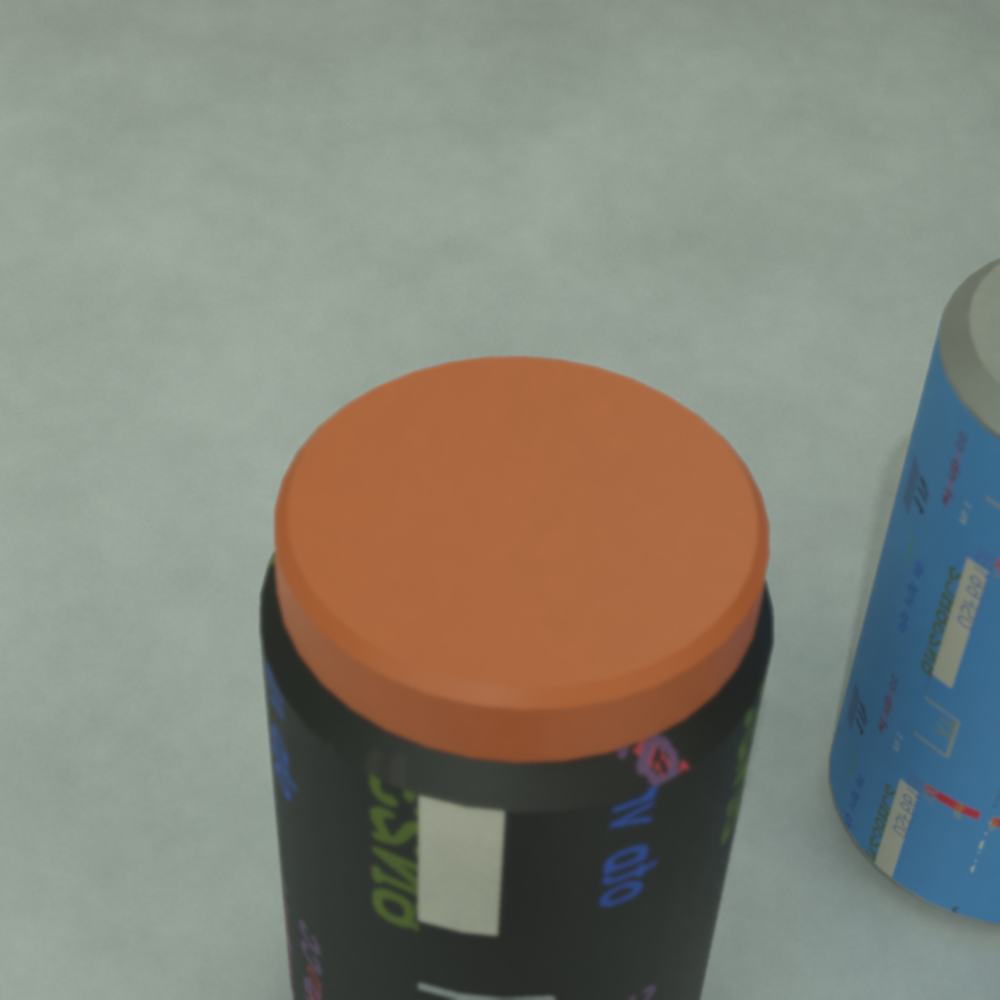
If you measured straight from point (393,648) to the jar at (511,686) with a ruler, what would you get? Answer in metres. around 0.017m
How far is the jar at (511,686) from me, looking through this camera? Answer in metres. around 0.236m
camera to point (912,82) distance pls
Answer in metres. around 0.581m
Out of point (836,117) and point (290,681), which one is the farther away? point (836,117)
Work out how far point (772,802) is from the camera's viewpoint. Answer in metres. around 0.378m
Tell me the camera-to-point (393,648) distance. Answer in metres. around 0.240m
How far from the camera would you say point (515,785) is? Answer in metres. around 0.247m
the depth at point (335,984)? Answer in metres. around 0.298m
